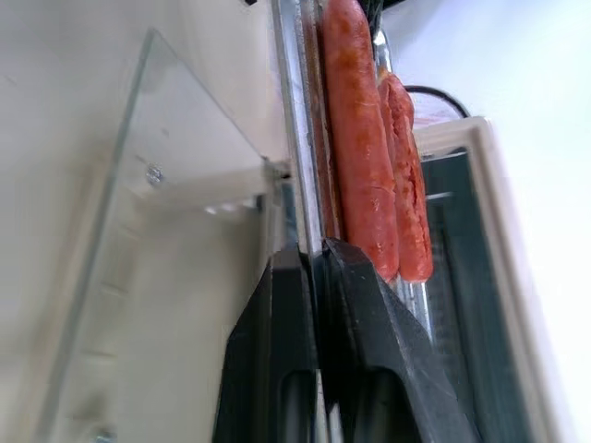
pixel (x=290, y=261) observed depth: 0.079 meters.
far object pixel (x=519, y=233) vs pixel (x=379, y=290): Pixel (x=519, y=233).
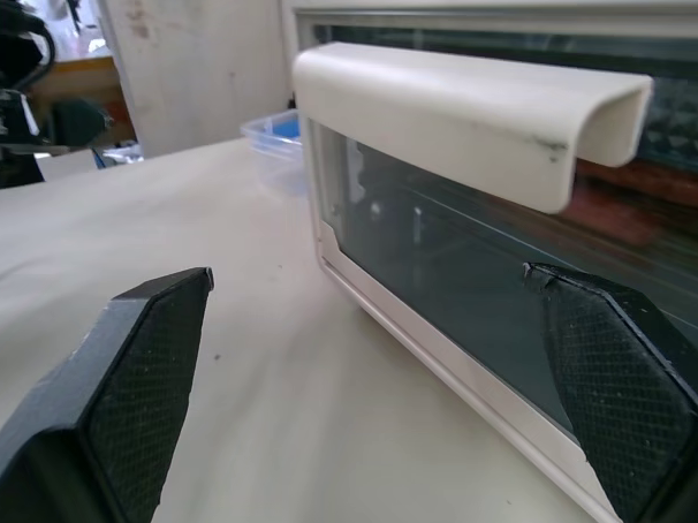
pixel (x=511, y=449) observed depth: 0.213 meters.
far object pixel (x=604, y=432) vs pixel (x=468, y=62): Pixel (x=468, y=62).
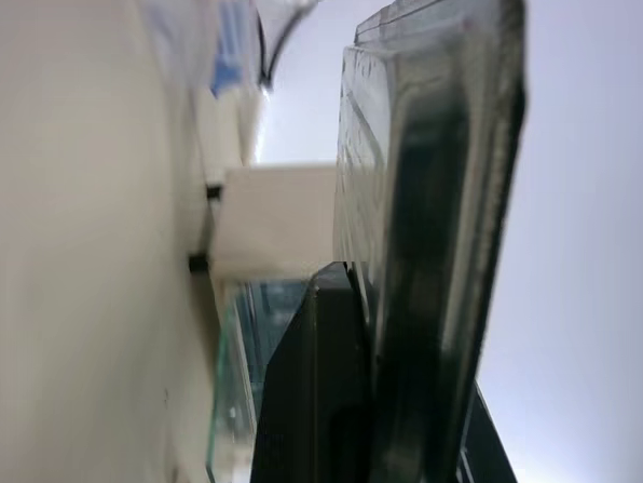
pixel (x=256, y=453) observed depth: 0.057 meters.
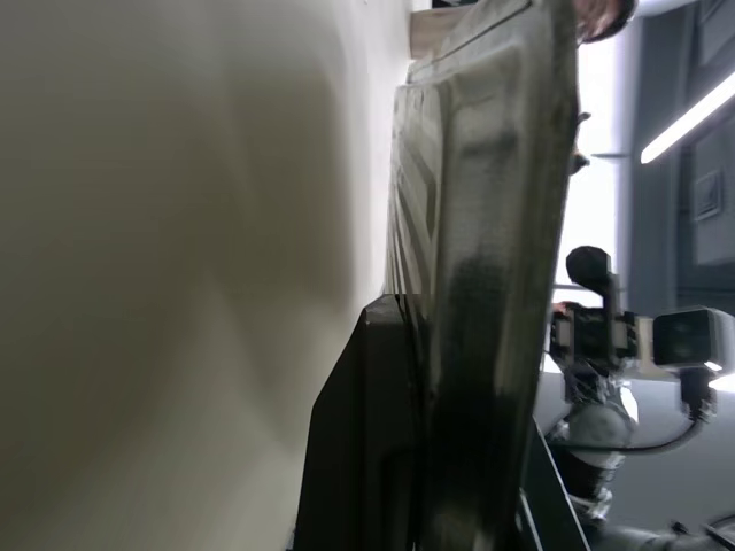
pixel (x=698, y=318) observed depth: 0.315 meters.
